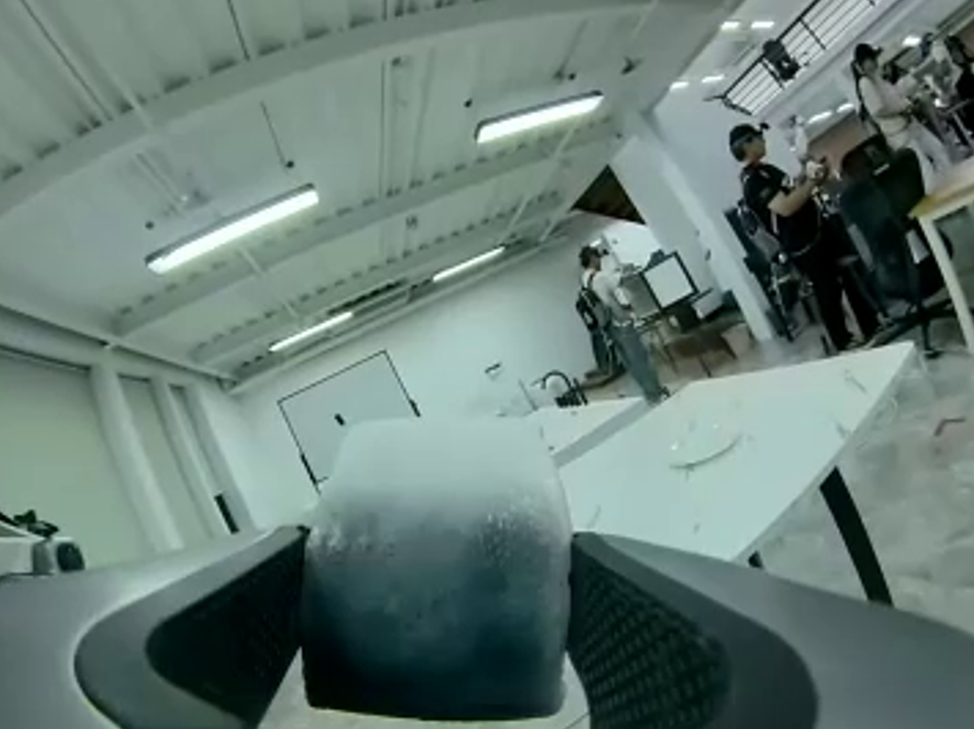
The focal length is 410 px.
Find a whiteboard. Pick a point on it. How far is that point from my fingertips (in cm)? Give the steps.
Where the fingertips would meet: pixel (420, 532), depth ≈ 10.7 cm
Whiteboard: pixel (369, 390), depth ≈ 415.0 cm
Ahead = object depth - fingertip depth = 415.0 - 10.7 = 404.3 cm
Right of the fingertips ≈ -77.9 cm
Down from the fingertips ≈ 48.1 cm
Total distance = sqrt(ahead^2 + right^2 + down^2) = sqrt(404.3^2 + (-77.9)^2 + 48.1^2) = 414.5 cm
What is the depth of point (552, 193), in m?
4.932
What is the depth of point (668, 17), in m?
2.691
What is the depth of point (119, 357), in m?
3.392
